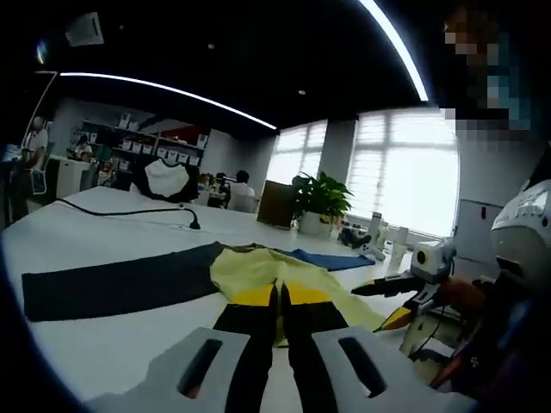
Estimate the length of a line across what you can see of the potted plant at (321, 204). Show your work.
Actual size ~ 30.4 cm
Edges: (295, 206), (349, 203)
Apparent size = sqrt((349 - 295)**2 + (206 - 203)**2) = 54 px
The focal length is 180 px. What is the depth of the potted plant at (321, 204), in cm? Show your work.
Depth = focal length * actual size / apparent size = 180 * 30.4 / 54 = 101.3 cm
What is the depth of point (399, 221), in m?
2.016
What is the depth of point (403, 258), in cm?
81.8
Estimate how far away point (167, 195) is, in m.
0.943
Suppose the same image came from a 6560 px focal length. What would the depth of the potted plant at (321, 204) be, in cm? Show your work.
Depth = focal length * actual size / apparent size = 6560 * 30.4 / 54 = 3693.0 cm
